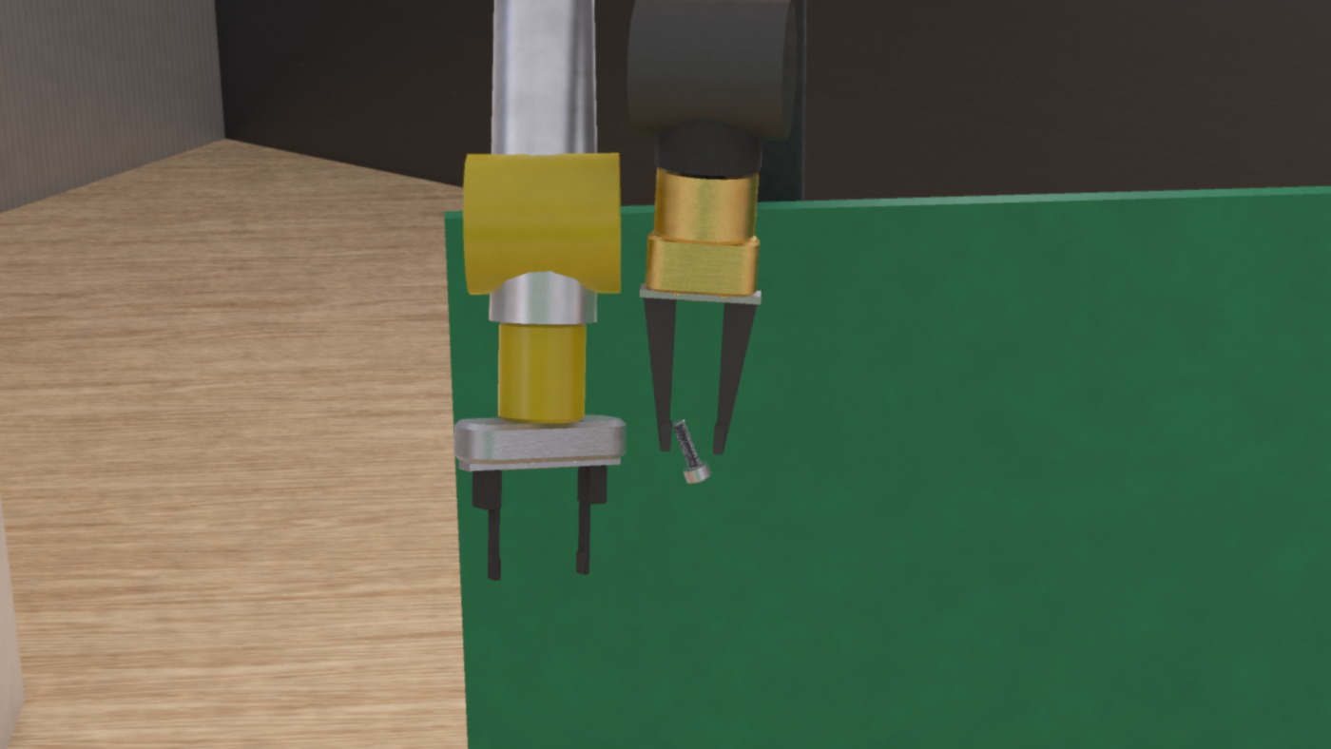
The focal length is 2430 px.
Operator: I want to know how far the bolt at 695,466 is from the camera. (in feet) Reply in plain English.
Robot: Around 5.8 ft.
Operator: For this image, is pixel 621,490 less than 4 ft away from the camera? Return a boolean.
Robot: false
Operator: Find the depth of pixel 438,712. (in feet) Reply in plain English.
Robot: I'd say 12.8 ft.
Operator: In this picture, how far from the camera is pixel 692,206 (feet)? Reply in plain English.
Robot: 5.5 ft.
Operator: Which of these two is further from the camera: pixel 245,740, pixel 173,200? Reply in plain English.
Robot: Pixel 173,200 is further away.
